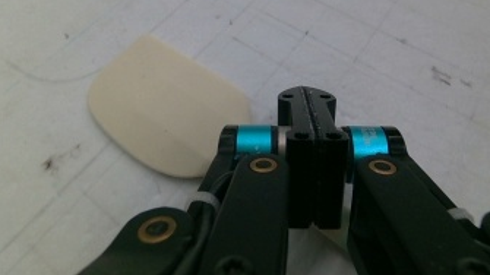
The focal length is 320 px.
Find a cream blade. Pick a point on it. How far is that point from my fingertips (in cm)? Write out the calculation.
Where the fingertips would meet: at (300, 122), depth ≈ 11.4 cm
Cream blade: at (161, 104), depth ≈ 11.9 cm
Ahead = object depth - fingertip depth = 11.9 - 11.4 = 0.5 cm
Right of the fingertips ≈ -5.2 cm
Down from the fingertips ≈ -0.6 cm
Straight-line distance = √(ahead² + right² + down²) = √(0.5² + (-5.2)² + (-0.6)²) = 5.3 cm
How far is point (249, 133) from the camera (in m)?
0.08
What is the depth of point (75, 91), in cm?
12.3
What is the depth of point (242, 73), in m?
0.13
